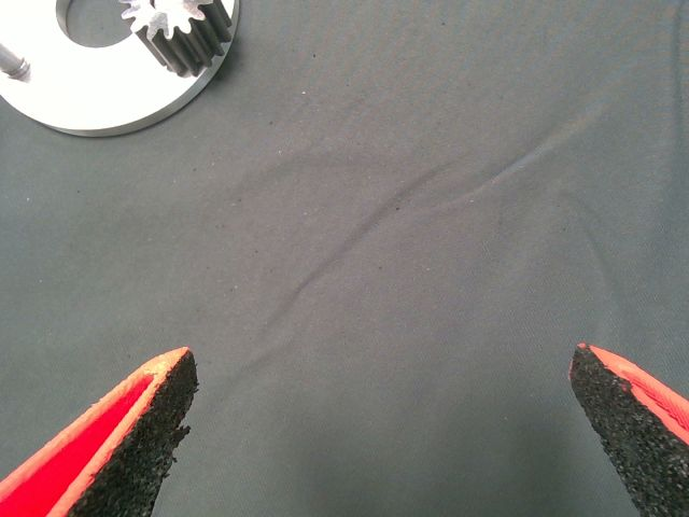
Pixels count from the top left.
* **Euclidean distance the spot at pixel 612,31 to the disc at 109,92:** 24 cm.
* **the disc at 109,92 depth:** 20 cm.
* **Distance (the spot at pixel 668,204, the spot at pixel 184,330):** 22 cm.
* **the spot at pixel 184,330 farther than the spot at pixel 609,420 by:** 10 cm.
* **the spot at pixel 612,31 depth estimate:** 19 cm.
